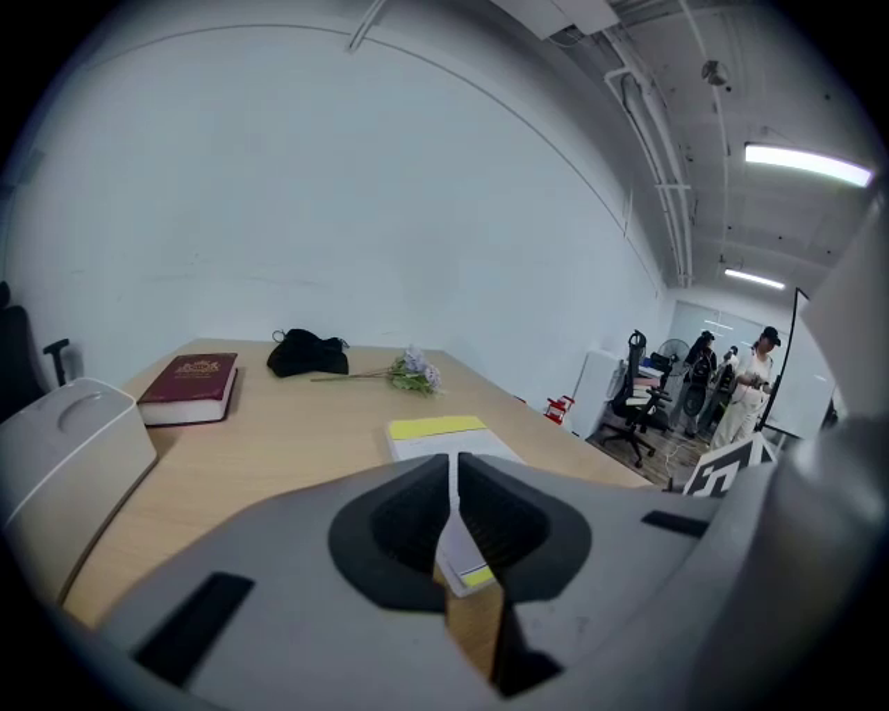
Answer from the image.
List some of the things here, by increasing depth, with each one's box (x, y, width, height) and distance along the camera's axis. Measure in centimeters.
black drawstring pouch: [267, 329, 82, 49]; 51.4 cm
red metal object: [545, 396, 30, 29]; 114.1 cm
black office chair: [601, 331, 70, 137]; 151.2 cm

